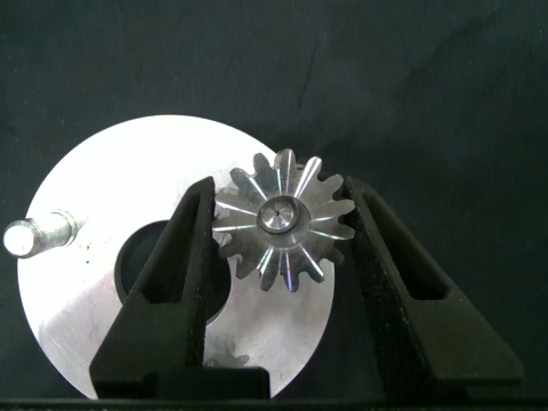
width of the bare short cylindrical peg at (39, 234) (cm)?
1.4 cm or so.
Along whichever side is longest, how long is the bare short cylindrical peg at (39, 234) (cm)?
That's around 3.3 cm.
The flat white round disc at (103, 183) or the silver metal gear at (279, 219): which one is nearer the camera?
Looks like the silver metal gear.
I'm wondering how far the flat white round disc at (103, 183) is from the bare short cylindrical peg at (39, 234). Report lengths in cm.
About 3.3 cm, straight-line.
